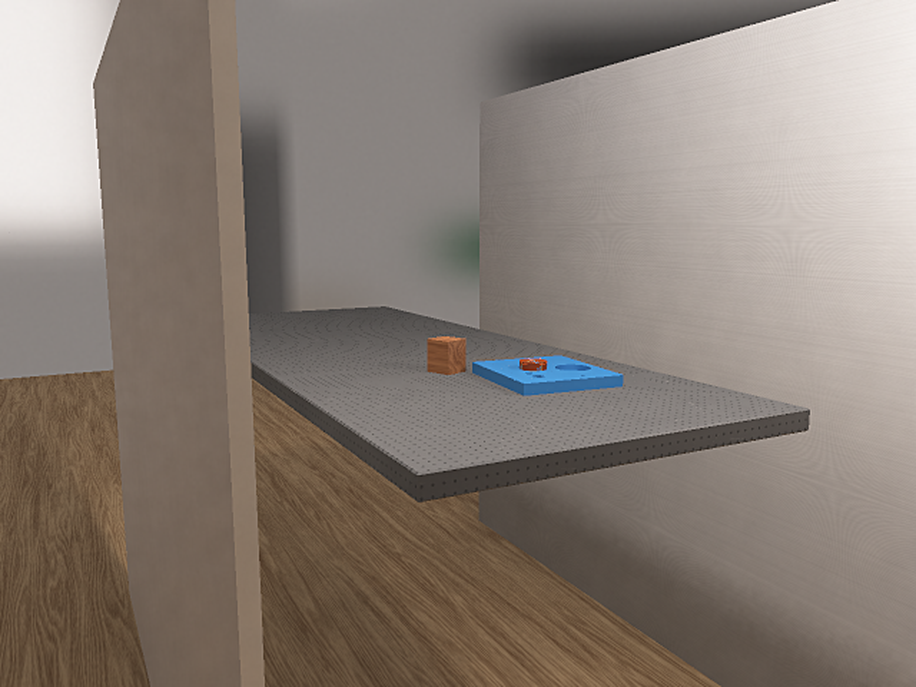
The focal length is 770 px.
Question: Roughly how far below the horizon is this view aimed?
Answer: 9 deg.

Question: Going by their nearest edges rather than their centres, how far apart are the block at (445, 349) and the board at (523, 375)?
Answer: 1.5 cm.

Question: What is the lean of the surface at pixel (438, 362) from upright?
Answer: 0 deg.

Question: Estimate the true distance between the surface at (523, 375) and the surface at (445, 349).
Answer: 15.0 cm.

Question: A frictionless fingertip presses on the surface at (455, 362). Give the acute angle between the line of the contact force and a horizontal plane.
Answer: 0 deg.

